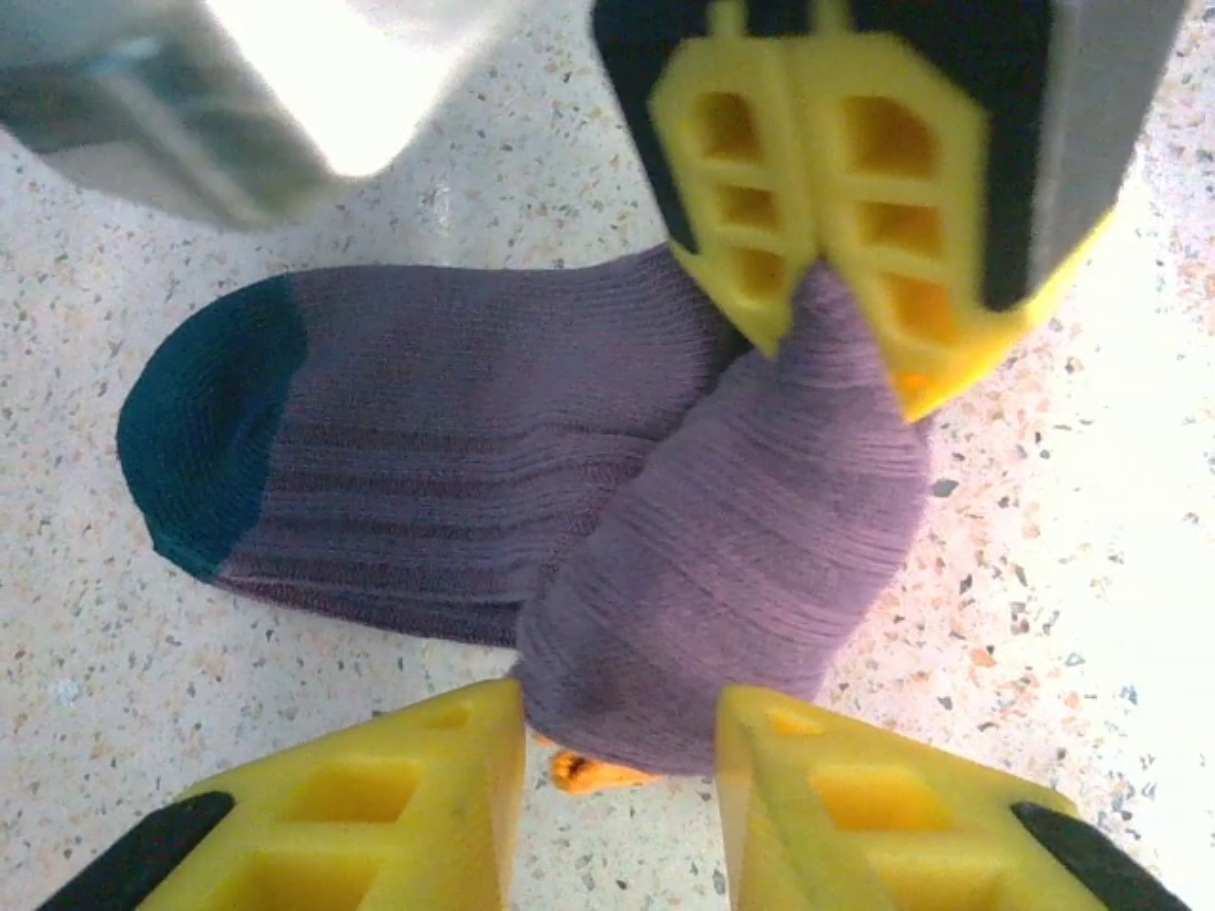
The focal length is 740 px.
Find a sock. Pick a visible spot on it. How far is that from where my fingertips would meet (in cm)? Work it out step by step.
Where the fingertips would meet: at (617, 725), depth ≈ 9.3 cm
Sock: at (386, 446), depth ≈ 16.5 cm
Forward = object depth - fingertip depth = 16.5 - 9.3 = 7.2 cm
Right of the fingertips ≈ -5.1 cm
Down from the fingertips ≈ -3.6 cm
Straight-line distance = √(forward² + right² + down²) = √(7.2² + (-5.1)² + (-3.6)²) = 9.5 cm
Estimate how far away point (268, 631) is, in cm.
18.1
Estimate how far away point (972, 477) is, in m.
0.143
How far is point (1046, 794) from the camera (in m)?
0.064
